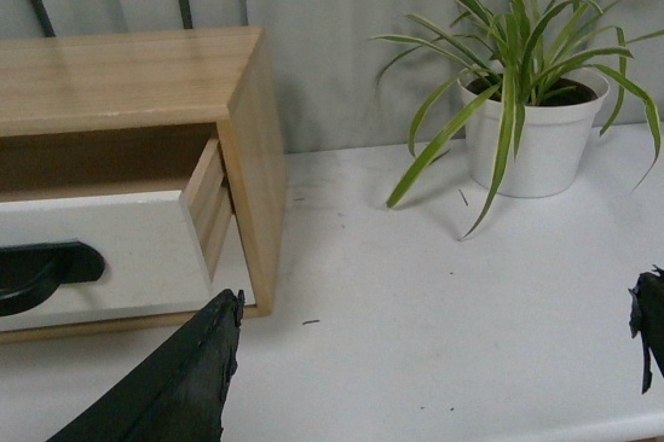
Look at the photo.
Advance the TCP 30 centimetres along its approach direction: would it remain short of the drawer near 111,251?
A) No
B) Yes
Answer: A) No
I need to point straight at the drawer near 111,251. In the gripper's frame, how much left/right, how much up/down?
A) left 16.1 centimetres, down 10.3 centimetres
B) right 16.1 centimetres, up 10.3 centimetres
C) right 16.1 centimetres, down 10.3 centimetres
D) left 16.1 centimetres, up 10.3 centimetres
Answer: A) left 16.1 centimetres, down 10.3 centimetres
